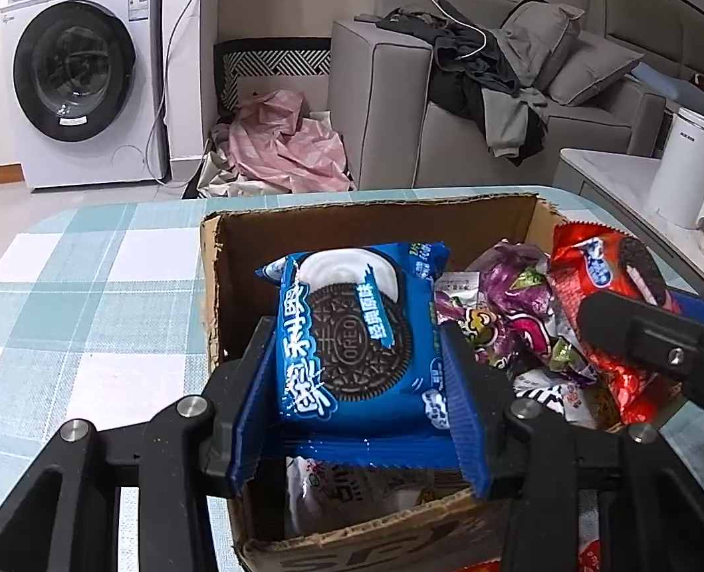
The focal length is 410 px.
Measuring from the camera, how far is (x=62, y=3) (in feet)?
3.08

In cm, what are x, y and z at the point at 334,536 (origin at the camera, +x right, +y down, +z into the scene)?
(-0.5, 7.1, 10.0)

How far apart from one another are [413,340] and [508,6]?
2630 millimetres

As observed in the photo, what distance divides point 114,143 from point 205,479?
5.459 feet

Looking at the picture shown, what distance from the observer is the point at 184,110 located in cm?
137.7

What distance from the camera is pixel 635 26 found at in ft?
6.64

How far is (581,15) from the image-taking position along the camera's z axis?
148.9 centimetres

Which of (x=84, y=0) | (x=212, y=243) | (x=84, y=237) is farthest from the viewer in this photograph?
(x=84, y=0)

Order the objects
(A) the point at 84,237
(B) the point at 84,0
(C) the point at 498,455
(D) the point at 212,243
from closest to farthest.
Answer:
(C) the point at 498,455 < (D) the point at 212,243 < (A) the point at 84,237 < (B) the point at 84,0

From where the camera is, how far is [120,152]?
136.9 centimetres

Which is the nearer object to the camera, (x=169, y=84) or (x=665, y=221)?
(x=665, y=221)

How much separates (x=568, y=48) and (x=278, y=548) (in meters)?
2.24

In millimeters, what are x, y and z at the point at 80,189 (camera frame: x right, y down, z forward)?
(-1198, -378, 1470)

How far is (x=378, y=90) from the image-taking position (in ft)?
4.00

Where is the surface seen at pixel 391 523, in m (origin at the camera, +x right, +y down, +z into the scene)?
(0.011, 0.070, 0.105)

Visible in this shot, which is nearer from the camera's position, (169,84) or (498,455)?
(498,455)

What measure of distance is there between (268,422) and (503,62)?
175.5 cm

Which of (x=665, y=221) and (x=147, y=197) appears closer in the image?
(x=665, y=221)

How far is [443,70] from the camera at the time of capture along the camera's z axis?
122.3 centimetres

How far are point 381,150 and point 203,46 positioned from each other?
2.695 ft

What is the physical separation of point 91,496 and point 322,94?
2.36m

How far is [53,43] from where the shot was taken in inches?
41.82

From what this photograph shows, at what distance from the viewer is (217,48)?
1.81 meters
